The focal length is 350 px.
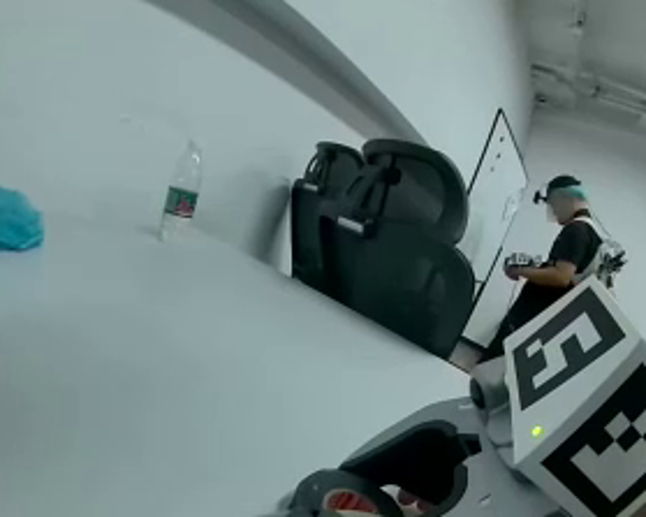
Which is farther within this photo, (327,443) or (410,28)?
(410,28)

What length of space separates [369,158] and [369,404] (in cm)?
57.5

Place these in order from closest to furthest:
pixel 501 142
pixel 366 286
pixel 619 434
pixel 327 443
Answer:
1. pixel 619 434
2. pixel 327 443
3. pixel 366 286
4. pixel 501 142

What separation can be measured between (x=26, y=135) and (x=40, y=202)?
169 mm

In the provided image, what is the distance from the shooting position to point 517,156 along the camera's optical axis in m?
2.125

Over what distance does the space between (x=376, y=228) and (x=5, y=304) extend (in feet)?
1.888

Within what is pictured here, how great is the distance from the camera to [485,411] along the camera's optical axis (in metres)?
0.160

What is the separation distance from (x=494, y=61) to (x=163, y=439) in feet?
10.055

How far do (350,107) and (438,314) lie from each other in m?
1.287

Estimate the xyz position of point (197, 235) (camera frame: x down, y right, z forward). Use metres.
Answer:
(-0.071, -0.337, 0.935)

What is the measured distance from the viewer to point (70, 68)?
0.729 meters

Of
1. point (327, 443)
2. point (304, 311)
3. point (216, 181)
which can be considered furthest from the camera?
point (216, 181)

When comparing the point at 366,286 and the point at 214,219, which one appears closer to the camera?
the point at 366,286

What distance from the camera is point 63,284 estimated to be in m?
0.371

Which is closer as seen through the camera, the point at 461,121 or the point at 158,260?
the point at 158,260

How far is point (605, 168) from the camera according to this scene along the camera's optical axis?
3.356m

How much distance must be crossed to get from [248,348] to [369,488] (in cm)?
22.8

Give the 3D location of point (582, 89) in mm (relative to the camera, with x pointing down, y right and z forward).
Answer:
(-1844, 2578, 3102)

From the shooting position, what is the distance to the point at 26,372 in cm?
20.5

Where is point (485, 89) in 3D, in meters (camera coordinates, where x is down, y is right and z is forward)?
(-1.269, 1.157, 2.433)

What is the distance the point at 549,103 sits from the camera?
3664 millimetres

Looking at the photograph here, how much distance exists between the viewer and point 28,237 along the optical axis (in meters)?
0.436

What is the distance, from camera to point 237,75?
3.650ft
